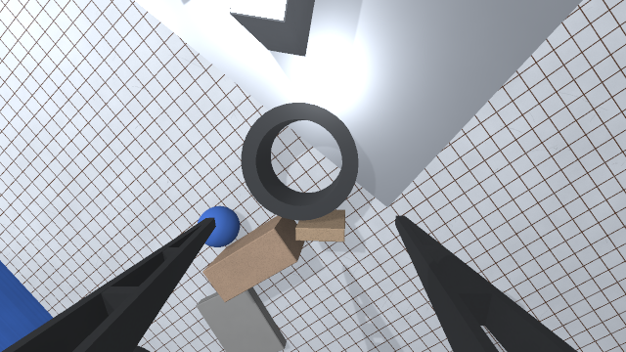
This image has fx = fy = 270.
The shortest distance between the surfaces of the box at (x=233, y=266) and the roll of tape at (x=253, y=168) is 0.9 centimetres.
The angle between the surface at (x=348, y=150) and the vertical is 90 degrees.
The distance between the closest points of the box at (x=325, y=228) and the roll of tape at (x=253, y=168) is 0.4 centimetres.
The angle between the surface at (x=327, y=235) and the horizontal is 0 degrees.
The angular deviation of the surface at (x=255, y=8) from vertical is 90 degrees.
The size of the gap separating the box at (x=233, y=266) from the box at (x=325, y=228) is 1.0 centimetres.
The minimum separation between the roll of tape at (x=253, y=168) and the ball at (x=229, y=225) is 4.3 centimetres.
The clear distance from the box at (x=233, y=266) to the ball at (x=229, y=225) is 0.5 centimetres.
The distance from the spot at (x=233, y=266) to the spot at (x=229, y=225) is 4.0 centimetres.
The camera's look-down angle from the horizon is 77 degrees.
